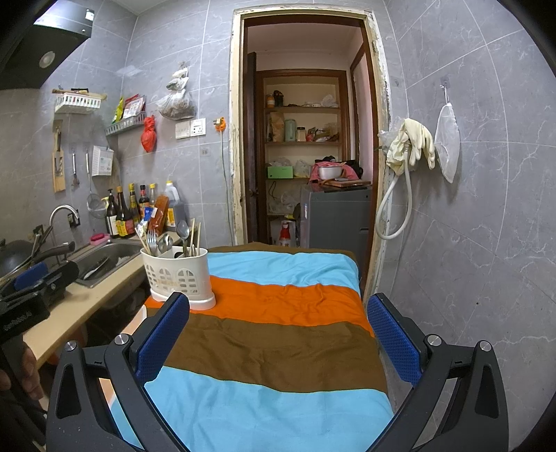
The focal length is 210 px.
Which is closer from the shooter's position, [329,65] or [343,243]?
[343,243]

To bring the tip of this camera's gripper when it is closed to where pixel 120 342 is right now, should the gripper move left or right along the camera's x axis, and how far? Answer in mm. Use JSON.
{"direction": "left", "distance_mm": 61}

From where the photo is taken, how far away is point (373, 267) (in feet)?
3.46

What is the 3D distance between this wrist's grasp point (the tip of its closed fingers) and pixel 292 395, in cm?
22.7

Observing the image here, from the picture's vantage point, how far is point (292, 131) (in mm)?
2052

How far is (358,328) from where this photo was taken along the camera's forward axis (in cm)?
37.8

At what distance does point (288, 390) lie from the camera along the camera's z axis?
248 mm

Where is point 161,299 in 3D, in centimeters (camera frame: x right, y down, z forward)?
(-27.8, 16.4, 45.0)

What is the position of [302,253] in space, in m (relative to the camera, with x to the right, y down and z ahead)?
(0.083, 0.067, 0.663)

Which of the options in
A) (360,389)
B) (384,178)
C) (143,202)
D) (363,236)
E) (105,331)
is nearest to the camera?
(360,389)

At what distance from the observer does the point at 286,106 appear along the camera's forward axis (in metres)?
1.96

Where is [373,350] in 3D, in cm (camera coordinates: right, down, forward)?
(18.3, 22.1, 32.6)

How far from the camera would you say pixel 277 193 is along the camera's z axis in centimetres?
221.7

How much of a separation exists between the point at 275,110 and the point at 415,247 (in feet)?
6.25

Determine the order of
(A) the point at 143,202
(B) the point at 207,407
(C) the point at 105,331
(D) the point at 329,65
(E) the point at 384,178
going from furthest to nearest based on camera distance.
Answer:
(D) the point at 329,65 → (A) the point at 143,202 → (E) the point at 384,178 → (C) the point at 105,331 → (B) the point at 207,407

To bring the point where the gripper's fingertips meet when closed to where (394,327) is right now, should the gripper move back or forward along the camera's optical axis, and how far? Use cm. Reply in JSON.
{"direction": "back", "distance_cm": 5.1}

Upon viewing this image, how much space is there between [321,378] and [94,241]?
117.3 cm

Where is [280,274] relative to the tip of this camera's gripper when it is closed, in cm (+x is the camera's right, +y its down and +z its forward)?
(1.3, 8.1, 45.7)

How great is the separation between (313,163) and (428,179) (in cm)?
158.8

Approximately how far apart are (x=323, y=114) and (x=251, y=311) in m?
2.22

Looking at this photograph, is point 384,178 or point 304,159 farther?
point 304,159

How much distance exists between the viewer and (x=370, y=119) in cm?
140.1

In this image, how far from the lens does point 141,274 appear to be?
2.064ft

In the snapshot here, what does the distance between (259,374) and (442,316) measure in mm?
688

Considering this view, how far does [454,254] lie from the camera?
527 millimetres

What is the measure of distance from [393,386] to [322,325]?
0.91 metres

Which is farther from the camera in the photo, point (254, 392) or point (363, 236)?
point (363, 236)
